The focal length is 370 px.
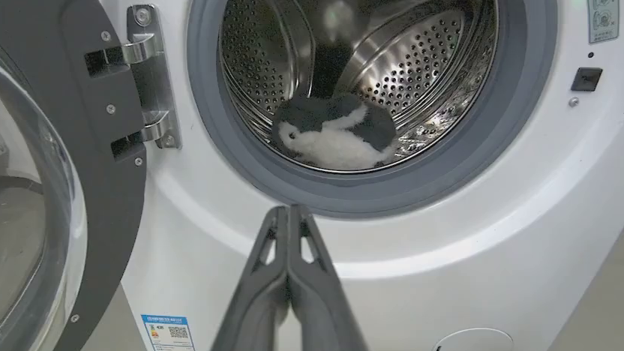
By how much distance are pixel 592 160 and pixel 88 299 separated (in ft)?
1.668

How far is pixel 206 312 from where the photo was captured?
1.648 ft

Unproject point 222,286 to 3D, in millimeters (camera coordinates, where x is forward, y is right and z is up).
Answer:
(474, -120, -148)

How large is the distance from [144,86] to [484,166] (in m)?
0.360

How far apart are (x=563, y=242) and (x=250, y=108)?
40.4 cm

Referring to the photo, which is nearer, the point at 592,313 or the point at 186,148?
the point at 186,148

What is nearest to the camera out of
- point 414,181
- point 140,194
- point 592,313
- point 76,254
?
point 76,254

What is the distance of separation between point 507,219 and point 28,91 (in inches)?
18.65

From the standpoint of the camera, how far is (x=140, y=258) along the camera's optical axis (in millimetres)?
452

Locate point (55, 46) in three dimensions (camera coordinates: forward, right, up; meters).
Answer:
(0.247, -0.182, 0.092)

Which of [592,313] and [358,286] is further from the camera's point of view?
[592,313]

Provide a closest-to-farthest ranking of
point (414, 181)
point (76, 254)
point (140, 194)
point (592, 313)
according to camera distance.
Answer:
point (76, 254) → point (140, 194) → point (414, 181) → point (592, 313)

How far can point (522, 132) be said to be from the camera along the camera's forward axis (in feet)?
1.270

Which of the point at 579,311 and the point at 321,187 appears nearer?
the point at 321,187

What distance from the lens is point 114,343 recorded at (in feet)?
2.025

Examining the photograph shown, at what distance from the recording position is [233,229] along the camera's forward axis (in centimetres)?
44.7

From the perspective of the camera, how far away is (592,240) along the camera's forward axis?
16.82 inches

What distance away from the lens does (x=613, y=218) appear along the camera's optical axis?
41.2cm

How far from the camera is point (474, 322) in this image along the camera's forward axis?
1.655 feet

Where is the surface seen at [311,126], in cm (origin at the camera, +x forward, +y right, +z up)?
(60.9, -0.3, 8.0)

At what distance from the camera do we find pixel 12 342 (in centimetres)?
24.4

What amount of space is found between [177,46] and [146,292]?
33.2cm

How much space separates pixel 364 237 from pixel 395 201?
63 mm
